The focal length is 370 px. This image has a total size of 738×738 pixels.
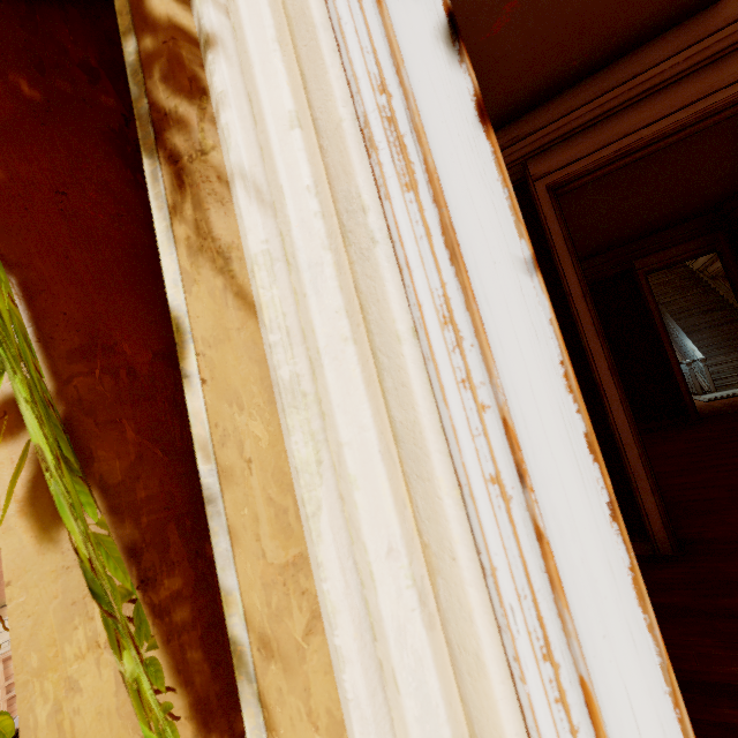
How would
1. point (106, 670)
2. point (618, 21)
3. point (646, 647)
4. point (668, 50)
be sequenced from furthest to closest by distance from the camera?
point (668, 50)
point (618, 21)
point (106, 670)
point (646, 647)

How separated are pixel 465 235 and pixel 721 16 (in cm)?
394

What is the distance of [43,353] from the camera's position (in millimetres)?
785

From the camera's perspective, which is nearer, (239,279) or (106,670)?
(239,279)

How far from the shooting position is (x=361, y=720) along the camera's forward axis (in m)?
0.51

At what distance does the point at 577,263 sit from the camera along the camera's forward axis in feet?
10.3

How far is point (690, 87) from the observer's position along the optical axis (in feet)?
9.11

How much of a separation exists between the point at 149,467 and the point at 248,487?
1.32 ft

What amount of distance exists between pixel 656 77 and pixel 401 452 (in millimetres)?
3924

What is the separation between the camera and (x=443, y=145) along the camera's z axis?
0.59 m

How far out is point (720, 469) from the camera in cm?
432

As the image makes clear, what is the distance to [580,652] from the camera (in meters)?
0.45

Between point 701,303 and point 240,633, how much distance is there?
54.9 ft

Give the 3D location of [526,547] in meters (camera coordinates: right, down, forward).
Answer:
(0.20, 0.23, 0.48)

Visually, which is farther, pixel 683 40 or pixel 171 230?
pixel 683 40

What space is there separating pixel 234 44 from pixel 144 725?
1.09 meters

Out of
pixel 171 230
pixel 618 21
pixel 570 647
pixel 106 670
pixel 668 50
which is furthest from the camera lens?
pixel 668 50

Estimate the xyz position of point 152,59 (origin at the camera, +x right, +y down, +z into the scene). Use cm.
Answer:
(-40, -57, 68)

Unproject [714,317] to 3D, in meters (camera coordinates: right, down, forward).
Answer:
(11.06, -1.64, 11.81)

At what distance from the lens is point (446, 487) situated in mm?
513

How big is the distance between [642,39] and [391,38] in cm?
366

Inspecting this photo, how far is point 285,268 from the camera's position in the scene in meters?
0.61

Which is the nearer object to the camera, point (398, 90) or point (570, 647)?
point (570, 647)
